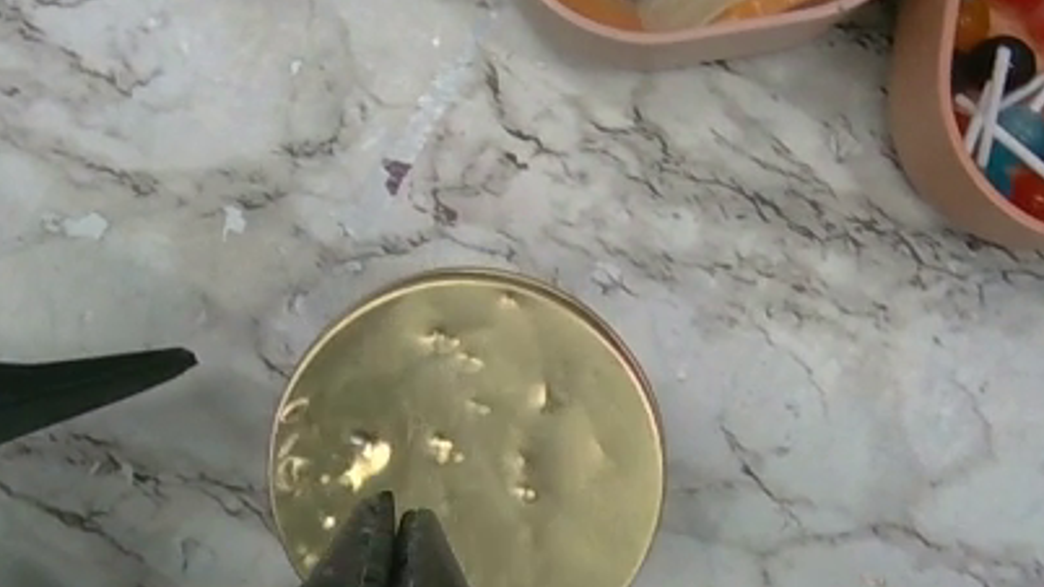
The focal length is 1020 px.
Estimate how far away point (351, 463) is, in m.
0.213
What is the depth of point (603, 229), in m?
0.269
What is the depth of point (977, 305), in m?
0.262
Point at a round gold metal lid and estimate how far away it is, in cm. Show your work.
Location: (471, 393)
Endpoints: (285, 387), (660, 502)
Span in the image = √((660 − 285)² + (502 − 387)²) = 392 px
Actual span ≈ 8.1 cm
Depth = focal length × actual span / span in the image = 1020 × 8.1 / 392 = 21.1 cm
